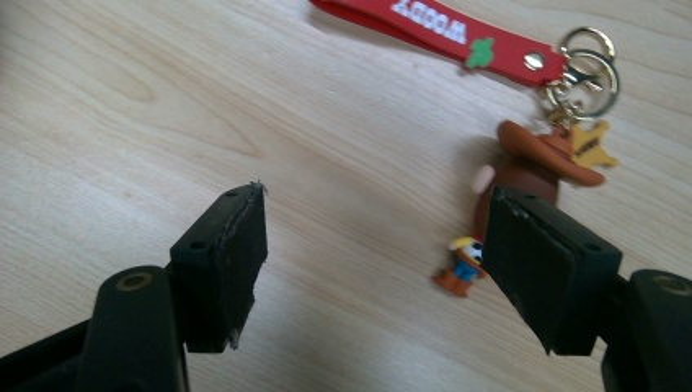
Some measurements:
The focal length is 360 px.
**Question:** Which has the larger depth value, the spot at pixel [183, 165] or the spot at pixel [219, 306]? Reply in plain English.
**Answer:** It would be the spot at pixel [183, 165].

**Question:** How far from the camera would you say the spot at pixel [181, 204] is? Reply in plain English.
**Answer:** I'd estimate 14.6 cm.

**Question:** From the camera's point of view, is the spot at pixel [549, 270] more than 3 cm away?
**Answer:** Yes

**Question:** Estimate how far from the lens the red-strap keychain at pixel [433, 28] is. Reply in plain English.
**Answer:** Its depth is about 14.1 cm.

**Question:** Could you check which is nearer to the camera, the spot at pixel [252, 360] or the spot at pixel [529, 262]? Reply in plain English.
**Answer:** The spot at pixel [529, 262] is nearer.

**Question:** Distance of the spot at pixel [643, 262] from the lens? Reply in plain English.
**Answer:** The depth is 15.4 cm.

